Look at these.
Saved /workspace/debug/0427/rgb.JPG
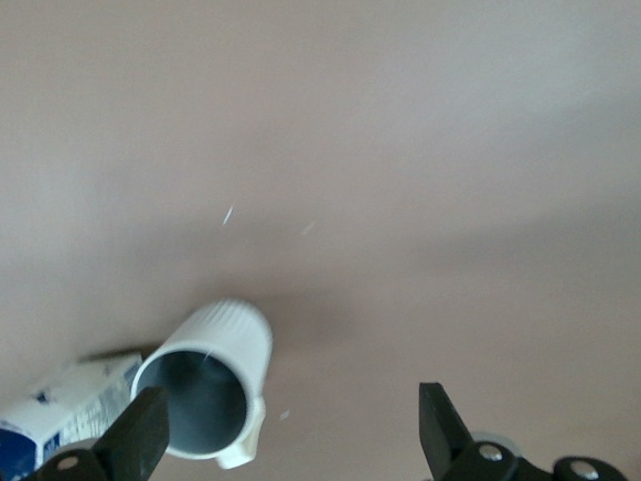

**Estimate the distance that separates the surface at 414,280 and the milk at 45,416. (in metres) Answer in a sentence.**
The surface at 414,280 and the milk at 45,416 are 0.281 metres apart.

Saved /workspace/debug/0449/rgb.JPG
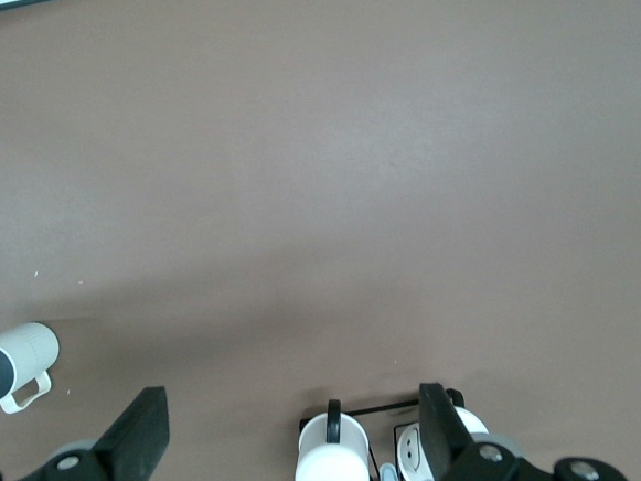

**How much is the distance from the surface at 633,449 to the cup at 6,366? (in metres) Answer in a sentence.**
The surface at 633,449 and the cup at 6,366 are 0.916 metres apart.

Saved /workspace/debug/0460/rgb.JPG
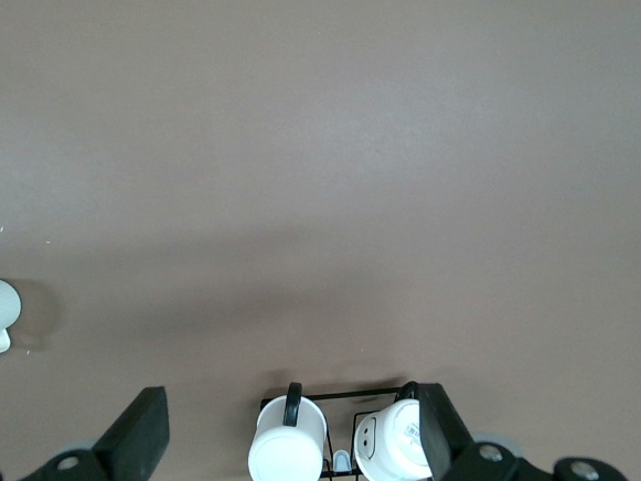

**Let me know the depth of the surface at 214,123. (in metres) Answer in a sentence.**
The depth of the surface at 214,123 is 0.578 metres.

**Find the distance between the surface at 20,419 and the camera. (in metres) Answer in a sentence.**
The depth of the surface at 20,419 is 0.655 metres.

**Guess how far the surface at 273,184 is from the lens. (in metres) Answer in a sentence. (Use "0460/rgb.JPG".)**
The range from the camera to the surface at 273,184 is 0.590 metres.

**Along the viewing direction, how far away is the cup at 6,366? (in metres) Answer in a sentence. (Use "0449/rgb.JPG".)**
From the look of it, the cup at 6,366 is 0.583 metres from the camera.

